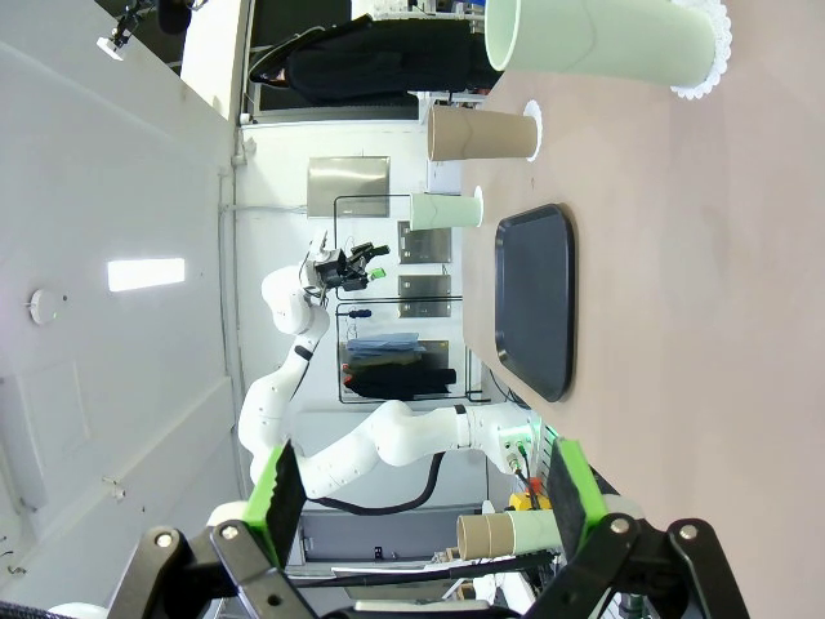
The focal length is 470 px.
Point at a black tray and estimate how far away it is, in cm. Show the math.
Location: (534, 239)
Opposite edges: (534, 209), (534, 390)
Apparent span = 390 - 209 = 181 px
Physical span ~ 26.4 cm
Depth = focal length * physical span / apparent span = 470 * 26.4 / 181 = 68.6 cm
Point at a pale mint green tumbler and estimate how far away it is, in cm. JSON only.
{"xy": [658, 41], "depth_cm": 24.4}
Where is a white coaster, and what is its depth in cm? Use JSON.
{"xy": [723, 19], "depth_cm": 22.9}
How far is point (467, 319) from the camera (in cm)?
122.1
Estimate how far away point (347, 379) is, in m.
4.310
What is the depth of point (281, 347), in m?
4.375
